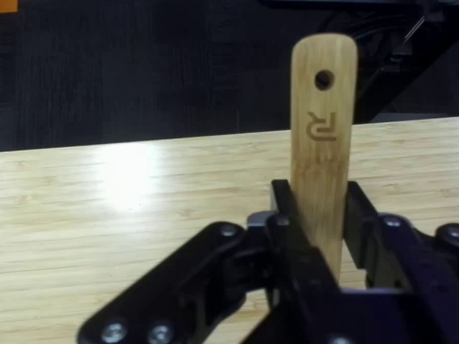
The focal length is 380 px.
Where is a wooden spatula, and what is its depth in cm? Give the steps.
Location: (324, 56)
Opposite edges: (291, 152), (348, 157)
Apparent size = √((348 − 291)² + (157 − 152)²) = 57 px
True size ≈ 2.2 cm
Distance from the camera = focal length × true size ÷ apparent size = 380 × 2.2 ÷ 57 = 14.7 cm
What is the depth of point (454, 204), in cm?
28.9
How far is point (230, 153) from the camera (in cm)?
29.1
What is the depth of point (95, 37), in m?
1.17
